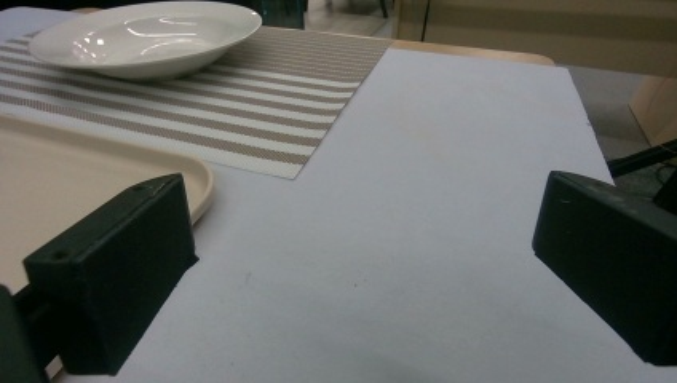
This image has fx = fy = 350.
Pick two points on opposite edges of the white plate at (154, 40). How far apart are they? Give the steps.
Real span ≈ 19.1 cm
Opposite edges: (31, 51), (252, 32)
Span in the image = √((252 - 31)² + (51 - 32)²) = 222 px
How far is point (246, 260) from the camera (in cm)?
17.2
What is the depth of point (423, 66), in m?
0.363
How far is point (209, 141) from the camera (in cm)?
25.3
